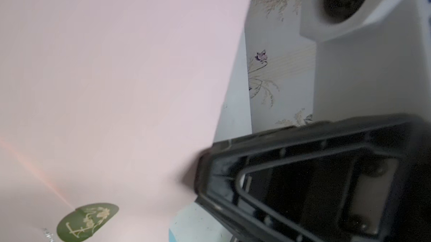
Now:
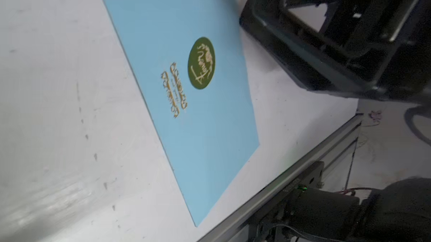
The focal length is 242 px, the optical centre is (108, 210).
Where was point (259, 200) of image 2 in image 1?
out of view
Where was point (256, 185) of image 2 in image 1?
out of view
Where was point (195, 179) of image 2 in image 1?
out of view
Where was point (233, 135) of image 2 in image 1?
out of view
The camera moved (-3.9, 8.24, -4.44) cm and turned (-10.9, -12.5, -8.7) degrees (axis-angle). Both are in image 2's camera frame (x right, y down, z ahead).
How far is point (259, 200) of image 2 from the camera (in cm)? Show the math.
Same point in image 1: out of view, so can't triangulate
Depth by eye ≈ 28.9 cm
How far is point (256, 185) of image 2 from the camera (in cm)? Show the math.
Same point in image 1: out of view, so can't triangulate
Depth by eye ≈ 27.3 cm
